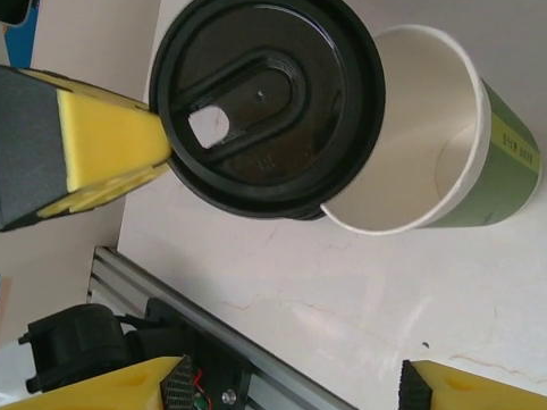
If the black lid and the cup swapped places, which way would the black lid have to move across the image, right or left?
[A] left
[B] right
B
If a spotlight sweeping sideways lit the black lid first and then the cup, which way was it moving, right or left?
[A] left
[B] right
B
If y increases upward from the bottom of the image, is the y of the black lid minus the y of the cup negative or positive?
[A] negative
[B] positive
B
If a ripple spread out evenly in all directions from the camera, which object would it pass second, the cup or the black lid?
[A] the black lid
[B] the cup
B
